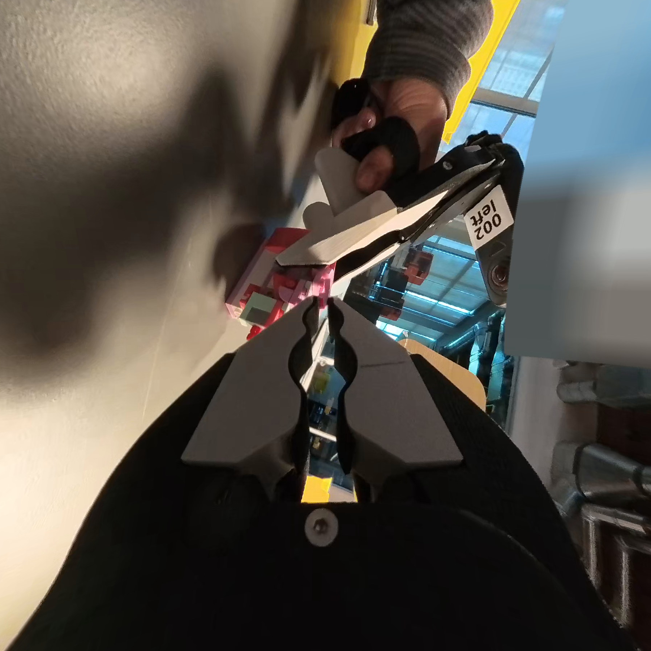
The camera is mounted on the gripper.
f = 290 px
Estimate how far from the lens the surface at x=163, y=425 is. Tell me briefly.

Approximately 7.2 centimetres.

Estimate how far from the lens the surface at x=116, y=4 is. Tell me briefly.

Approximately 6.0 centimetres.

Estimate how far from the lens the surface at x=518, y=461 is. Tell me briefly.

Approximately 6.4 centimetres.

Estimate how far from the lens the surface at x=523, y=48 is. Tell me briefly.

Approximately 236.3 centimetres.

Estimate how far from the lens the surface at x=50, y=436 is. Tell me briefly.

Approximately 7.9 centimetres.

